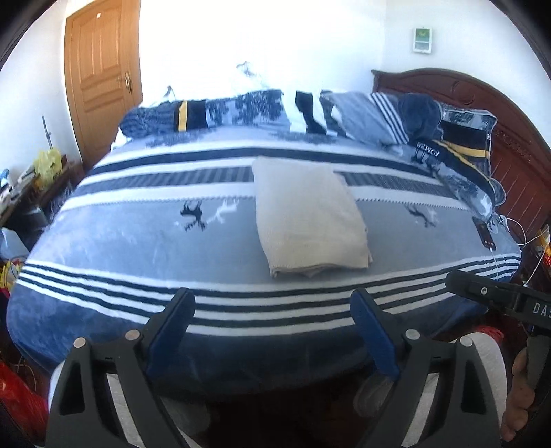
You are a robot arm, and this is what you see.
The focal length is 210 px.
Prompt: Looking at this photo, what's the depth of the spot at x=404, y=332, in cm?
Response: 6.9 cm or so.

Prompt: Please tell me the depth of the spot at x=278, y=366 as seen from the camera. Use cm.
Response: Estimated at 26.3 cm.

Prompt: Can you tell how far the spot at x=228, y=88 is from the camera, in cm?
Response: 111.2 cm, roughly.

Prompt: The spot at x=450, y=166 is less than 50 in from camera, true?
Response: Yes.

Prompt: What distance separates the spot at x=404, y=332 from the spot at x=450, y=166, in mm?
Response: About 1018 mm.

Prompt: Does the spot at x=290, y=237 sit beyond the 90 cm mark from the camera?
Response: No.

